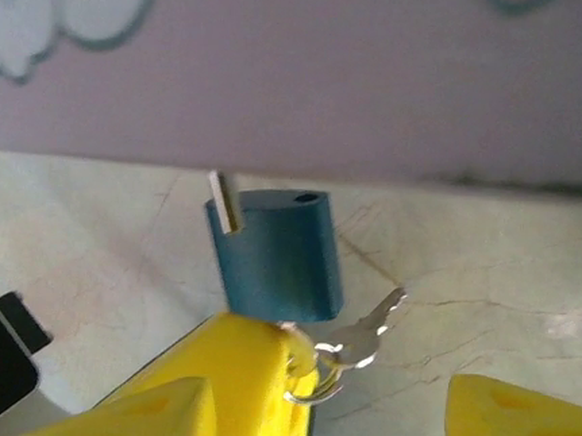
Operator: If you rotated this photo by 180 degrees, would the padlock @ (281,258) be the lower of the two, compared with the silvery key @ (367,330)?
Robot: Yes
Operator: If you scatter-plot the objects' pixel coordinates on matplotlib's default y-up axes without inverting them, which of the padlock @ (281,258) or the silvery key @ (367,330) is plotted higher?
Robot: The silvery key
